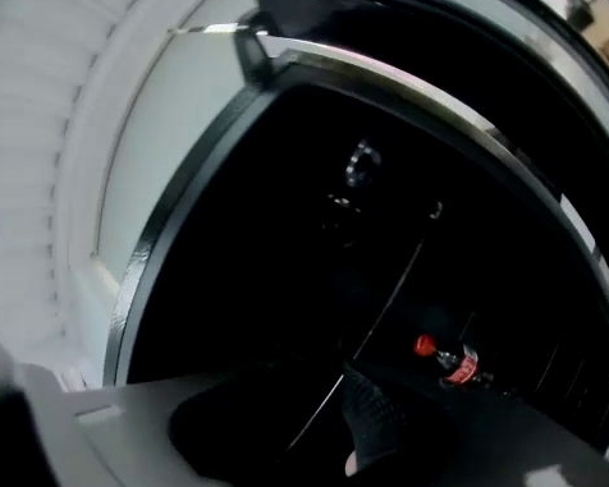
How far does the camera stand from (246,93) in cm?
10.3

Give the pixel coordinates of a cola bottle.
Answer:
(452, 361)

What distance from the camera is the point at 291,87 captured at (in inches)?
4.15

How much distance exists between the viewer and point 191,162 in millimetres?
100

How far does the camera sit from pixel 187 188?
0.325ft

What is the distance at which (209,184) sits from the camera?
100 millimetres

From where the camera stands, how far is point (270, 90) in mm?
104

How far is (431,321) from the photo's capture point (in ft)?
1.187

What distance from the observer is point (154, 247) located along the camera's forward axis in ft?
0.315
